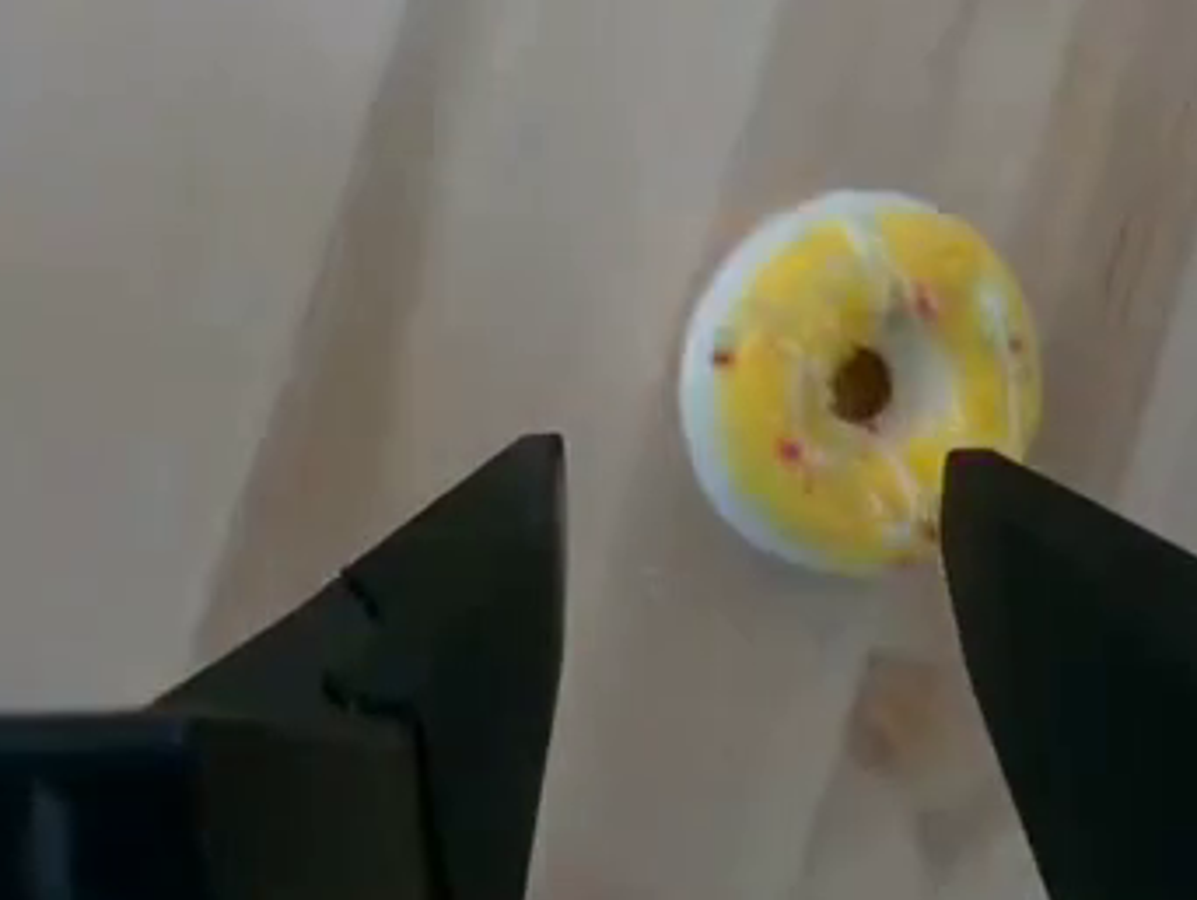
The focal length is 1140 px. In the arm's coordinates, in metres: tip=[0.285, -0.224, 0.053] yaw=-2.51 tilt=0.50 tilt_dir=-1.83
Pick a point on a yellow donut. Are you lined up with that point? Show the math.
Yellow donut: at (866, 383)
Spot straight below the gripper: (586, 415)
Offset right in the image: about 0.034 m
Offset up in the image: about 0.005 m
Image right, in the arm's axes = (cos(yaw), sin(yaw)) = (cos(-2.51), sin(-2.51)) = (-0.807, -0.590)
Image up, in the arm's axes = (-sin(yaw), cos(yaw)) = (0.590, -0.807)
Move = offset right * image right + offset up * image up = 0.034 * (-0.807, -0.590) + 0.005 * (0.590, -0.807) = (-0.024, -0.024) m
Target = tip + move = (0.285, -0.224) + (-0.024, -0.024) = (0.261, -0.248) m
Distance to move = sqrt((-0.024)^2 + (-0.024)^2) = 0.034 m
Lined up (within 0.02 m)? 0.034 >= 0.02, so no
